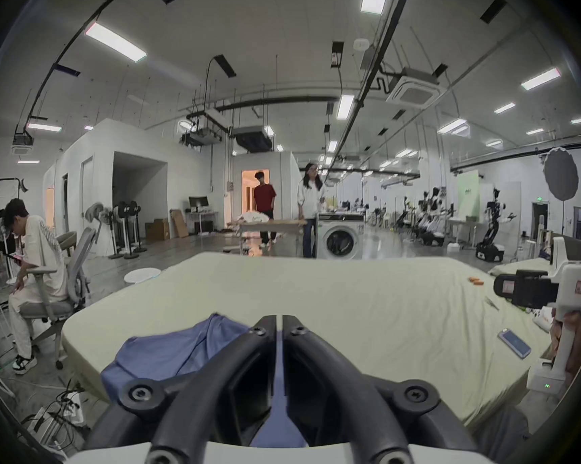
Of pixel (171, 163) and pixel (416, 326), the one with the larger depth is pixel (171, 163).
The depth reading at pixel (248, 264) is 3.8ft.
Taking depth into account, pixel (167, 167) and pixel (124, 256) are 10.1ft apart.
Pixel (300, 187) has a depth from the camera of 9.7ft.
